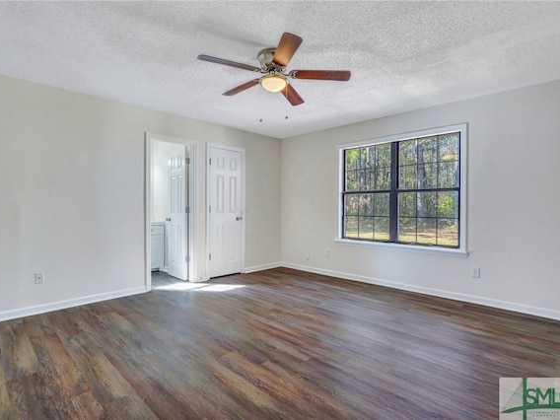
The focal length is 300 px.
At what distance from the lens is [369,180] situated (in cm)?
474

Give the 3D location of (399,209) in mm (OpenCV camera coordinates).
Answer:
(1751, -7, 4384)

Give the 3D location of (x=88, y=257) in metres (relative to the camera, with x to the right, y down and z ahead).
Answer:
(-2.28, 0.57, 3.65)

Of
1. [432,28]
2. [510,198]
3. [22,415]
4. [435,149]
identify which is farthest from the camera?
[435,149]

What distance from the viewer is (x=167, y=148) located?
532 cm

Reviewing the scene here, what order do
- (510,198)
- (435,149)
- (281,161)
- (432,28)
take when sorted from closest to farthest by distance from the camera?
(432,28) < (510,198) < (435,149) < (281,161)

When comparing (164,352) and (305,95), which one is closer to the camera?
(164,352)

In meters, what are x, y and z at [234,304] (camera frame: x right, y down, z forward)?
(-0.55, 1.13, 3.65)

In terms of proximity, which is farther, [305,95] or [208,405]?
[305,95]

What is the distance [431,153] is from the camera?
407 centimetres

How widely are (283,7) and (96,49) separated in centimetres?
169

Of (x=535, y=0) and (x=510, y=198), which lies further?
(x=510, y=198)

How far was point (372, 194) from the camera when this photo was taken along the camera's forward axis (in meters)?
4.68

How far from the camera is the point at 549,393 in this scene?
1.87 m

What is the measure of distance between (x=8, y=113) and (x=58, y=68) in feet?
2.56

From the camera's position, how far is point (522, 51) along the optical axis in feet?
8.36

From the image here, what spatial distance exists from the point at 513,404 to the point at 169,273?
4.76 m

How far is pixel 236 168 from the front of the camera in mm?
5252

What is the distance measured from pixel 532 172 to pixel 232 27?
3.40 meters

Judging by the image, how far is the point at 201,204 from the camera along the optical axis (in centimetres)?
477

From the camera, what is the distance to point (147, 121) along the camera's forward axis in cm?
415

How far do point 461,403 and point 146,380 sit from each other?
2004 millimetres

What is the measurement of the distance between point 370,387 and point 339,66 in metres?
2.67
